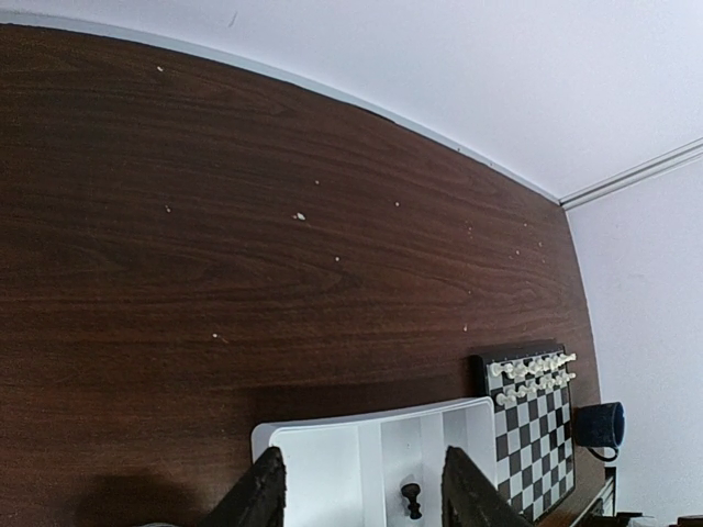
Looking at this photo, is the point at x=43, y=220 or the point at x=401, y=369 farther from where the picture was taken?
the point at x=401, y=369

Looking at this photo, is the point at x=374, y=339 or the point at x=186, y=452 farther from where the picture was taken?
the point at x=374, y=339

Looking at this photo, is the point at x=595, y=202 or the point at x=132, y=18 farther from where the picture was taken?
the point at x=595, y=202

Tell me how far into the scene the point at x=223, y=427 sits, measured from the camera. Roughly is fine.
26 centimeters

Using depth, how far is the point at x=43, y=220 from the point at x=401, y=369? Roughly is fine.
36 centimeters

